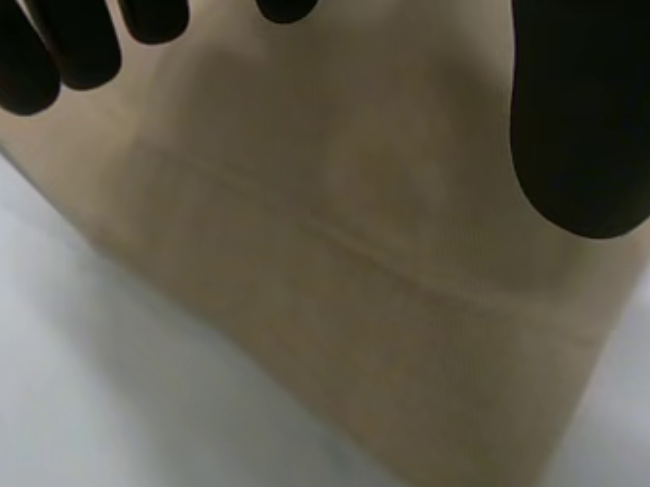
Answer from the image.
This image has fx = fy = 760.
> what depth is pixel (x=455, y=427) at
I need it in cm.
14.1 cm.
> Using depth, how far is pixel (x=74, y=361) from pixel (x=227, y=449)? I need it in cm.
5.3 cm.
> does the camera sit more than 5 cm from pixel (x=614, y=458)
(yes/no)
Yes.
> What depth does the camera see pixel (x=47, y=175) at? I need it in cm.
23.3 cm.
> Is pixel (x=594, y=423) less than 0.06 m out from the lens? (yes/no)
No.
